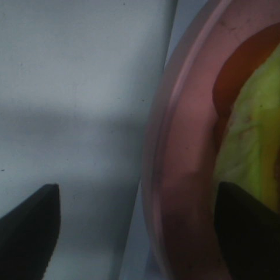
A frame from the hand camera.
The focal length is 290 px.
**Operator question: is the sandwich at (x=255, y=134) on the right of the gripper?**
Yes

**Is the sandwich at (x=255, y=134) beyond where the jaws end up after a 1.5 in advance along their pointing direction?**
No

